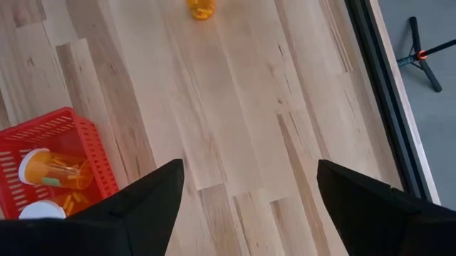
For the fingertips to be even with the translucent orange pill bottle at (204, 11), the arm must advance 24.5 centimeters.
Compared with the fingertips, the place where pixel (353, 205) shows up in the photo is lower.
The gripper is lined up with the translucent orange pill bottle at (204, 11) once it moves 4.6 centimeters left and 9.5 centimeters up.
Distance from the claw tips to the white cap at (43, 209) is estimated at 26.5 centimeters.
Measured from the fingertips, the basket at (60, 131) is 31.4 centimeters away.
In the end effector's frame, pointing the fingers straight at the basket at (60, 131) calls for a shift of 24.2 centimeters left and 5.7 centimeters down.
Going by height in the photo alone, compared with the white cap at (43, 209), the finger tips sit higher.
